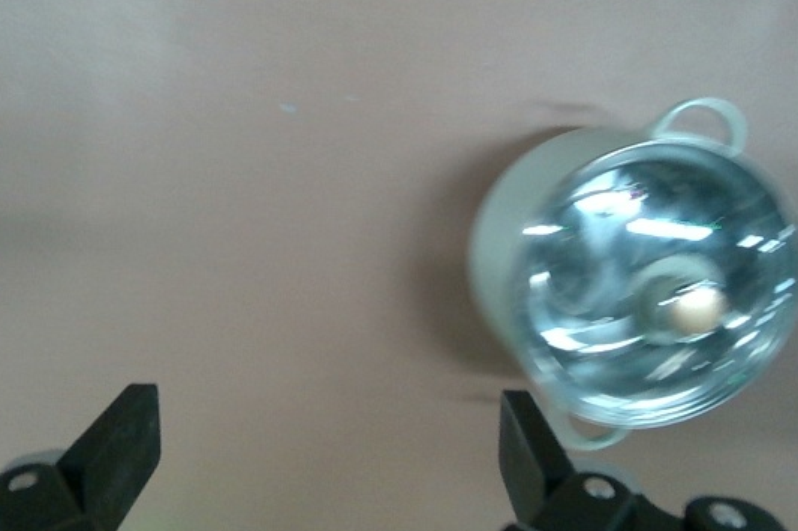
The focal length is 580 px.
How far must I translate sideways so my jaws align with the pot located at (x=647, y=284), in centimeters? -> Right 21.7 cm.
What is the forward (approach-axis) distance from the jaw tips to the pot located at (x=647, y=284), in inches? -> Approximately 10.3 in.
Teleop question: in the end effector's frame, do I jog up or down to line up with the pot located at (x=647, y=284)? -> Down.
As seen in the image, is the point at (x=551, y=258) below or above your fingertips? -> Above.
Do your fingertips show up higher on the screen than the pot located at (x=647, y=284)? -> No.
